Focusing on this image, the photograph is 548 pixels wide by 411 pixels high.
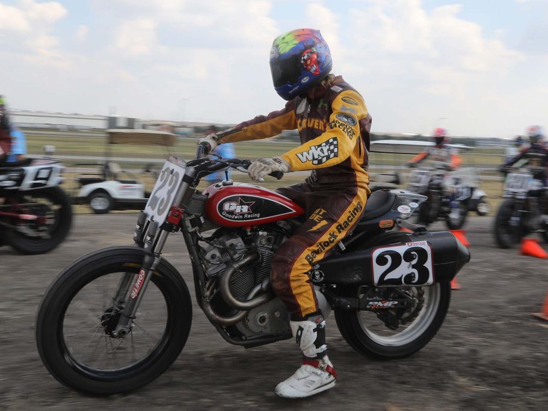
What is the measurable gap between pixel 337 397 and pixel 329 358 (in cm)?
61

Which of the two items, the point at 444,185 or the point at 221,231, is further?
the point at 444,185

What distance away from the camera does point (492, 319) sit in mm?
5175

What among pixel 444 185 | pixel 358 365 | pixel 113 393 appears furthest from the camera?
pixel 444 185

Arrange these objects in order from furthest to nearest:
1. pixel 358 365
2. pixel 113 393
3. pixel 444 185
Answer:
pixel 444 185, pixel 358 365, pixel 113 393

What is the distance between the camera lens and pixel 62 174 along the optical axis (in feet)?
23.4

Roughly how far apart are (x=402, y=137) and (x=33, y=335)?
503 inches

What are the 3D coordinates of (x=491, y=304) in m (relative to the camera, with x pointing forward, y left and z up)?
(5.66, -2.08, -0.95)

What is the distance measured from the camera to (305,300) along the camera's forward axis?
354 centimetres

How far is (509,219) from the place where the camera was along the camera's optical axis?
9600 millimetres

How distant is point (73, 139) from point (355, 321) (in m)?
22.3

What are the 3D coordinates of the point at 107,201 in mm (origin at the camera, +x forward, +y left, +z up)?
(13066, 3690, 94)

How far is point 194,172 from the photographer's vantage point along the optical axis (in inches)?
132

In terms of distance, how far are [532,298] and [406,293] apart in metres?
2.49

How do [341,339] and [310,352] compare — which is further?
[341,339]

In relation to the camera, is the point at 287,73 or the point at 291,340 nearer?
the point at 287,73

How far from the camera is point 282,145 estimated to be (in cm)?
2602

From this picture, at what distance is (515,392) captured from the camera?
3.68m

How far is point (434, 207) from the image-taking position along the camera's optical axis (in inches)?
436

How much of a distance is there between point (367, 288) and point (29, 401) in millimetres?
2214

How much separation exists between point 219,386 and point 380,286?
1240 millimetres

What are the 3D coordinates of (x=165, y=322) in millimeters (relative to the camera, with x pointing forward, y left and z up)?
(3509, 649, -696)

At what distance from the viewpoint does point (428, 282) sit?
4024 millimetres
